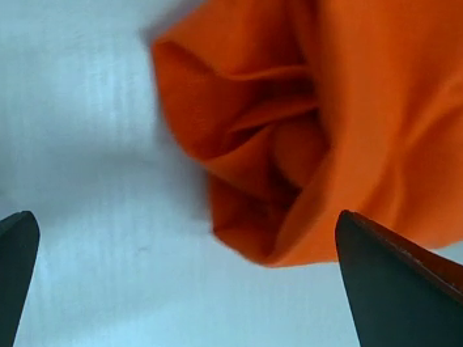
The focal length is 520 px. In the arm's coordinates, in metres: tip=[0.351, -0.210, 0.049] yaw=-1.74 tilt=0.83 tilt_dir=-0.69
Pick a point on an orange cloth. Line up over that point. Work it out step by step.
Orange cloth: pixel (389, 68)
Where the gripper would land: (139, 198)
Offset right in the picture ≈ 0.079 m
Offset up in the picture ≈ 0.045 m
Picture right, in the arm's axes = (cos(yaw), sin(yaw)) = (cos(-1.74), sin(-1.74)) = (-0.168, -0.986)
Picture up, in the arm's axes = (-sin(yaw), cos(yaw)) = (0.986, -0.168)
Move = offset right · picture right + offset up · picture up = 0.079 · (-0.168, -0.986) + 0.045 · (0.986, -0.168) = (0.031, -0.085) m
Goal = tip + move = (0.351, -0.210) + (0.031, -0.085) = (0.382, -0.295) m
Distance to move = √(0.031² + (-0.085)²) = 0.090 m
Lined up before moving (within 0.02 m)? 0.090 ≥ 0.02, so no
